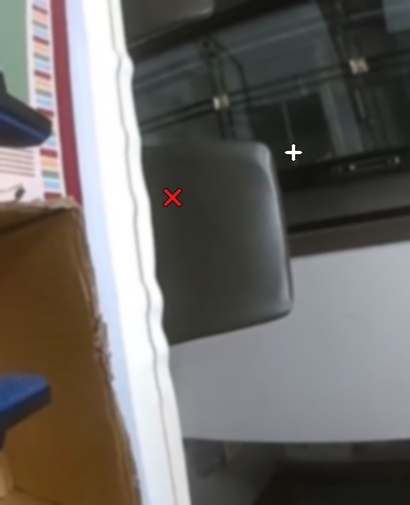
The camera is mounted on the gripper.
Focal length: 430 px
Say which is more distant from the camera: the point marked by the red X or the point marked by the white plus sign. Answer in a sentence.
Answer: For the point marked by the red X versus the point marked by the white plus sign, the deeper object is the point marked by the white plus sign.
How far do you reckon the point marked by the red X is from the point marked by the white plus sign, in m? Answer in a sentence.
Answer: The point marked by the red X and the point marked by the white plus sign sit about 0.68 m from each other.
